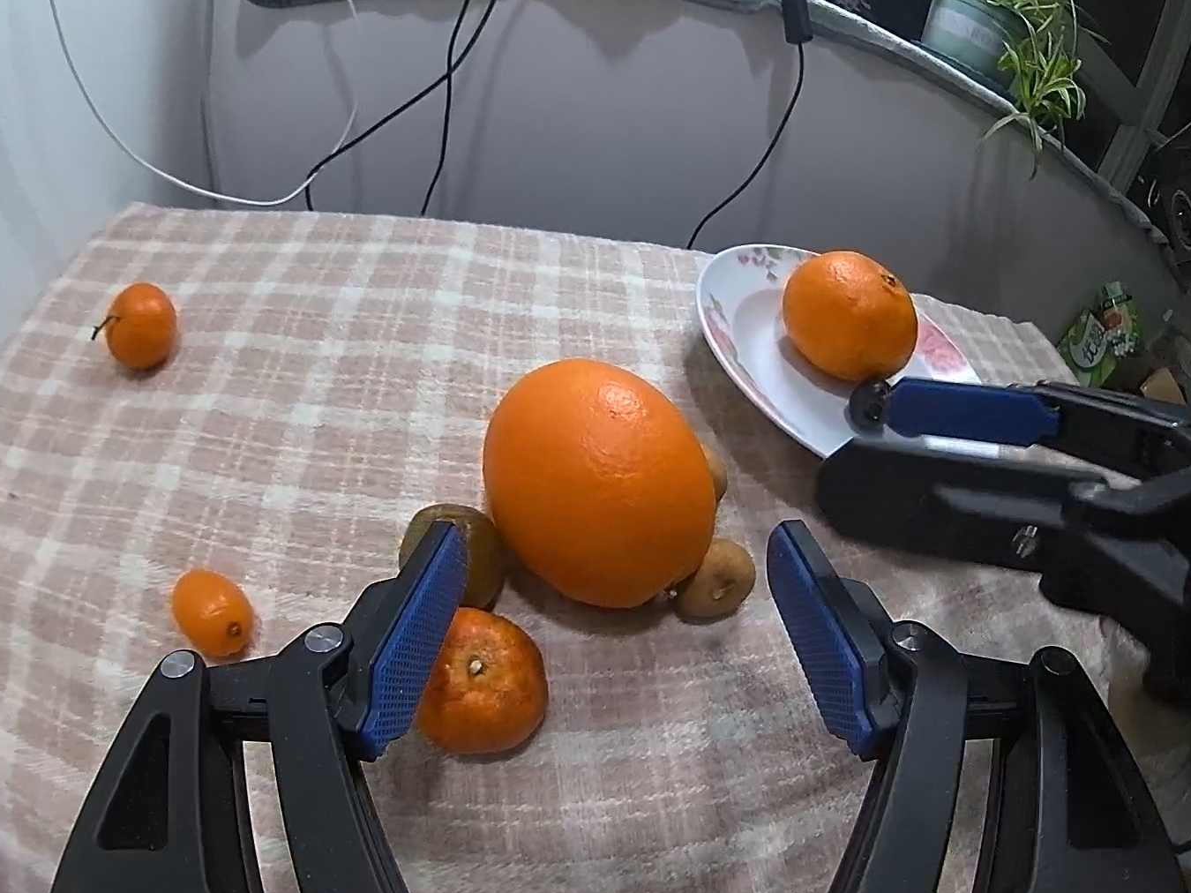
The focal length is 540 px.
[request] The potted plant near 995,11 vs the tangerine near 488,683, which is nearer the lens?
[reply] tangerine
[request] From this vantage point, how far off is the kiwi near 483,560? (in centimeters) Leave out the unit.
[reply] 14.2
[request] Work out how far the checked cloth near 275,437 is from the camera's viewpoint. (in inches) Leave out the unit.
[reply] 6.8
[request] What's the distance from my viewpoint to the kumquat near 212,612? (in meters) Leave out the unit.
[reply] 0.107
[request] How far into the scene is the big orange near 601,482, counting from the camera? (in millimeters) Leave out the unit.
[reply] 133
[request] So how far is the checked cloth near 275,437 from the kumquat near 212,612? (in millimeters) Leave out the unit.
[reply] 80
